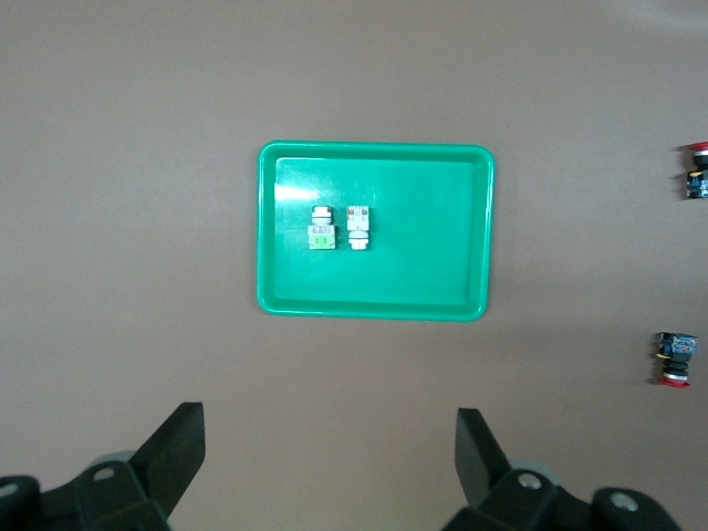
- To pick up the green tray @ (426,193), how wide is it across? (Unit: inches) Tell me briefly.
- The width of the green tray @ (426,193) is 13.3 inches.
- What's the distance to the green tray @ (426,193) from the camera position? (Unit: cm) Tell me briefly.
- The green tray @ (426,193) has a depth from the camera of 63.5 centimetres.
